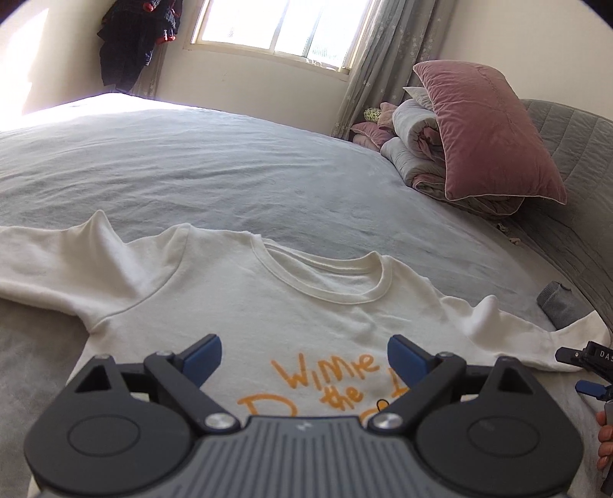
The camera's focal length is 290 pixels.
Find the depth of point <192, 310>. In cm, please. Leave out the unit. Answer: 18.7
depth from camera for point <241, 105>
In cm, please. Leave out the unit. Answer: 202.7
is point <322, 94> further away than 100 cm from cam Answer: Yes
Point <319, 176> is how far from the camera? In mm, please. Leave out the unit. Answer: 597
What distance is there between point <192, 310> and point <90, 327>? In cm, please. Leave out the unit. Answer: 7.4
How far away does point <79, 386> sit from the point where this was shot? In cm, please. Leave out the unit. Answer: 6.2
